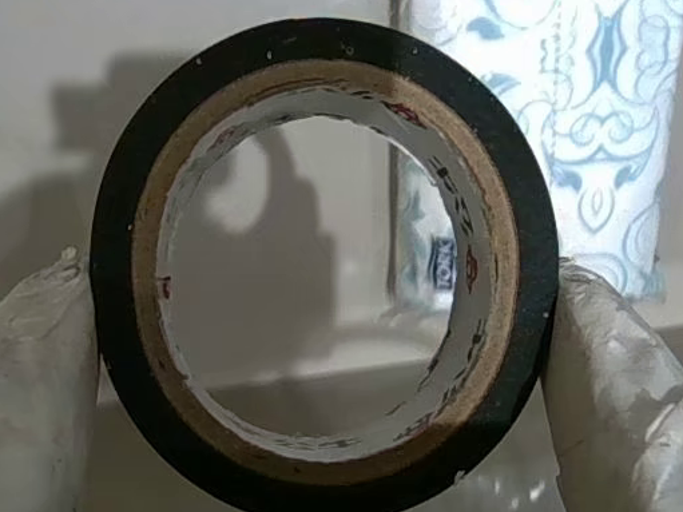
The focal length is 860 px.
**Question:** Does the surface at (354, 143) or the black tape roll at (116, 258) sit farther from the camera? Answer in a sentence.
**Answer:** The surface at (354, 143) is further away.

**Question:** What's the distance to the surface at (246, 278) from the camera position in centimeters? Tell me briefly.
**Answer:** About 36.3 cm.

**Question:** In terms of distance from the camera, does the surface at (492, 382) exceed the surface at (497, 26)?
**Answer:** no

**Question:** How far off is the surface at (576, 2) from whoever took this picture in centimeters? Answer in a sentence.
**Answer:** It's about 31.0 cm away.

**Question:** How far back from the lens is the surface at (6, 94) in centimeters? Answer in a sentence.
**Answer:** I'd estimate 33.2 cm.

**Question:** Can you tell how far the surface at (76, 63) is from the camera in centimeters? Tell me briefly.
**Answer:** About 33.3 cm.

